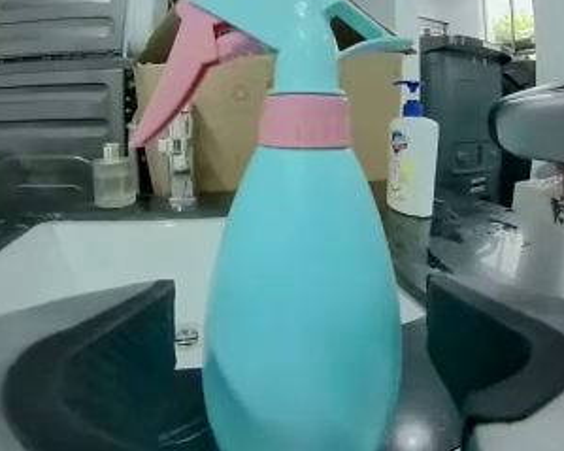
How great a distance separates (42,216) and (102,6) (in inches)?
22.44

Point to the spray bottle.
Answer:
(304, 310)

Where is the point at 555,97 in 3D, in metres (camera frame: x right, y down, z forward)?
(0.105, -0.042, 0.073)

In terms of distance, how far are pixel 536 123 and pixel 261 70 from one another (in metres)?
0.46

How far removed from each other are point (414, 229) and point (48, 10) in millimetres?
978

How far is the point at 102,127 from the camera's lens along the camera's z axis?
65.7 cm

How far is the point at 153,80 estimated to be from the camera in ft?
1.42

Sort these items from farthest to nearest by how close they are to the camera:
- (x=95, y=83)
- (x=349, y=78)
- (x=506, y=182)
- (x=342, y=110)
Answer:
(x=506, y=182) > (x=95, y=83) > (x=349, y=78) > (x=342, y=110)

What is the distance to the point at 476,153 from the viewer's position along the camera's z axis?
101.6 cm

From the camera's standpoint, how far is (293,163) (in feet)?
0.27

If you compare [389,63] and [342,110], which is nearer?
[342,110]

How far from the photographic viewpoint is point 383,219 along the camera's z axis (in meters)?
0.40

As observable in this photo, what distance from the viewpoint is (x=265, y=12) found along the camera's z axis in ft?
0.24

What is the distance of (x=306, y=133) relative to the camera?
3.15 inches

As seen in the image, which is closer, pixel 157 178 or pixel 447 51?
pixel 157 178

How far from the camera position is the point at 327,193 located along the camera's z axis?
0.269 ft

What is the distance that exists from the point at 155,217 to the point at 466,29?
8762 millimetres

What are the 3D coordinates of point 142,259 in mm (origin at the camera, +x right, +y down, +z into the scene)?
(-187, 51, 377)
